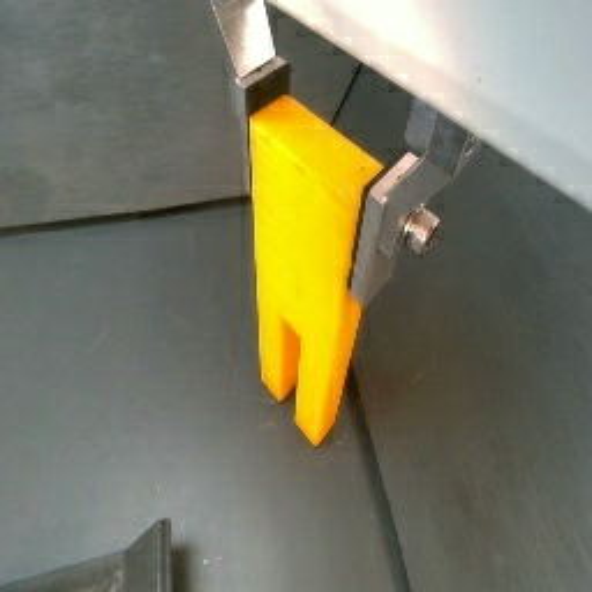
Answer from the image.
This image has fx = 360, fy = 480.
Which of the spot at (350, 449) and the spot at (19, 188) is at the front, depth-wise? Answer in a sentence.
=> Of the two, the spot at (350, 449) and the spot at (19, 188), the one nearest the camera is the spot at (350, 449).
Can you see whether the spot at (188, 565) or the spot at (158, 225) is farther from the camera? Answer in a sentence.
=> Out of the spot at (188, 565) and the spot at (158, 225), the one further from the camera is the spot at (158, 225).
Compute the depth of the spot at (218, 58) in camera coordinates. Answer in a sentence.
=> From the lens, the spot at (218, 58) is about 12.2 in away.
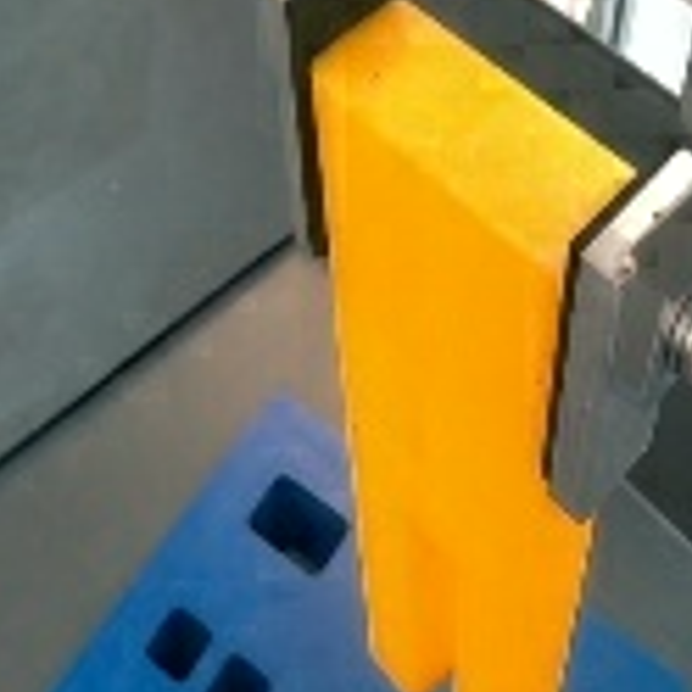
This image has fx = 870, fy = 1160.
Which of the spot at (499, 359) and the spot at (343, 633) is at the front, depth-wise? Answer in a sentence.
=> Of the two, the spot at (499, 359) and the spot at (343, 633), the one nearest the camera is the spot at (499, 359).
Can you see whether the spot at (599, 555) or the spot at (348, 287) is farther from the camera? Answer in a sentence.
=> Out of the spot at (599, 555) and the spot at (348, 287), the one further from the camera is the spot at (599, 555).
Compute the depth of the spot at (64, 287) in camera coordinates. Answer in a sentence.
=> From the lens, the spot at (64, 287) is about 20.4 in away.
